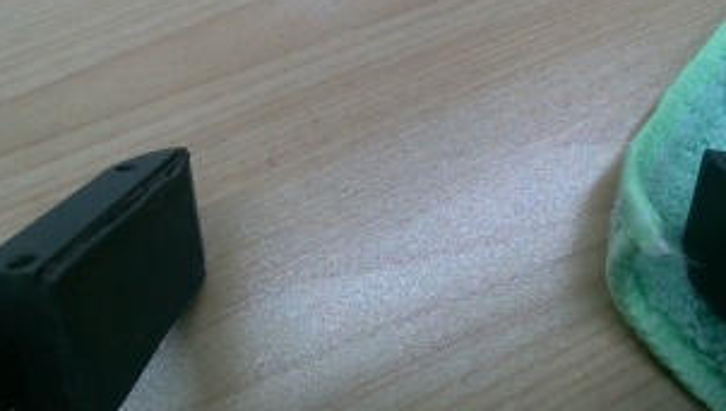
Prompt: Distance from camera to pixel column 496, row 22: does it exceed 0.2 meters? Write 1 for yes and 0 for no.
Response: 0

Prompt: What's the distance to pixel column 354, row 359 from the camera position?
Response: 0.092 meters

Prompt: Looking from the camera, how much further away is pixel column 126, row 8 than pixel column 607, row 378?
Response: 0.035 meters

Prompt: Figure out whether pixel column 575, row 383 or pixel column 78, row 34 is nearer the camera.
Response: pixel column 575, row 383

Prompt: How far back from the lens is pixel column 224, row 356?
Response: 0.093 meters

Prompt: Pixel column 575, row 383 is how far from pixel column 224, row 356?
Response: 0.060 meters

